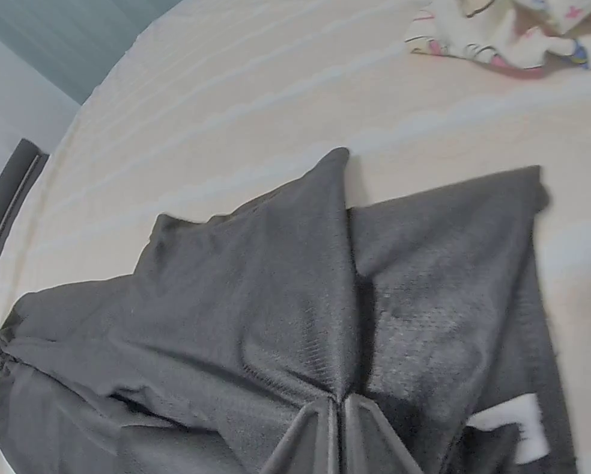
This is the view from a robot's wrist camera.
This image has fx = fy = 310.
which is deeper the point at (x=132, y=298) or the point at (x=185, y=352)
Answer in a sentence. Of the two, the point at (x=132, y=298) and the point at (x=185, y=352), the farther is the point at (x=132, y=298).
Is the point at (x=77, y=32) more in the foreground than the point at (x=522, y=408)? Nope
Of the point at (x=87, y=38) and the point at (x=499, y=319), which one is farther from the camera? Answer in a sentence. Seen from the camera, of the point at (x=499, y=319) and the point at (x=87, y=38) the further one is the point at (x=87, y=38).
How far into the scene is the point at (x=513, y=358), counting from the camera, in mm? Answer in a sentence. The point at (x=513, y=358) sits 76 millimetres from the camera.
